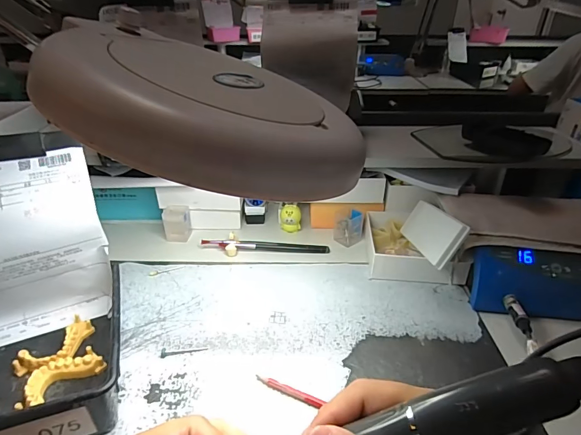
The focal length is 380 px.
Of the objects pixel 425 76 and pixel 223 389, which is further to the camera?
pixel 425 76

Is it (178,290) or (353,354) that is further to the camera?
(178,290)

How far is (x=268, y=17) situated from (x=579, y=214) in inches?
20.88

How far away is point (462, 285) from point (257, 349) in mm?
286

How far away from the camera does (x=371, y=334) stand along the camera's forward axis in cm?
43.0

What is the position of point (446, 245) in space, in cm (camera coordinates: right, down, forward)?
(18.4, 3.3, 44.4)

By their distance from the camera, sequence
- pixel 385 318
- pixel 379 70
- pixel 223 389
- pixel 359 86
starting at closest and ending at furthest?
pixel 223 389 < pixel 385 318 < pixel 359 86 < pixel 379 70

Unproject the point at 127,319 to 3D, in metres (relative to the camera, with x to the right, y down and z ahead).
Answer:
(-0.194, 0.123, 0.453)

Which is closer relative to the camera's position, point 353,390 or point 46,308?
point 353,390

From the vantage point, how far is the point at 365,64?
189.4 centimetres

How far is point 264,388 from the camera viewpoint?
37.0cm

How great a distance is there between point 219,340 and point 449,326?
0.875 ft

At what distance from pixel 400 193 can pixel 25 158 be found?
49.7 centimetres

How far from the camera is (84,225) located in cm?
40.7

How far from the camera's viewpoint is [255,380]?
378 millimetres

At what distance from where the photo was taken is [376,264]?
1.658 ft

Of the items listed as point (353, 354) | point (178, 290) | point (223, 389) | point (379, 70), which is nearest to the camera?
point (223, 389)

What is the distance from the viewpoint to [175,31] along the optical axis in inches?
23.55

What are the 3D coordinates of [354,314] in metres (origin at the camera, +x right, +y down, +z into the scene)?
(0.077, 0.118, 0.459)

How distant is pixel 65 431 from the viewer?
12.27 inches

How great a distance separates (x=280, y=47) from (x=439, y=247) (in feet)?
1.251

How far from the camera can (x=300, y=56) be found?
59.3cm

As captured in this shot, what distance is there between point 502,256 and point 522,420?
0.304 m
